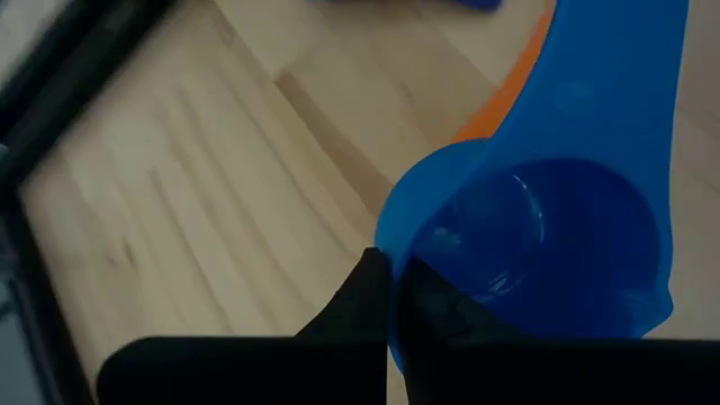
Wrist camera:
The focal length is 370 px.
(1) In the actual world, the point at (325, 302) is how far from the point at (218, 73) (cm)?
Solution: 17.7 centimetres.
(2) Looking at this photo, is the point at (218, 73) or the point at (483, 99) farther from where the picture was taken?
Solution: The point at (218, 73).
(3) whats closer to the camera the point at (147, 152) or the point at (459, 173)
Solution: The point at (459, 173).
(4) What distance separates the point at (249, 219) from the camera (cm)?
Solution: 23.3 centimetres.
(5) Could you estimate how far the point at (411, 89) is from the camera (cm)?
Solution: 20.3 centimetres.
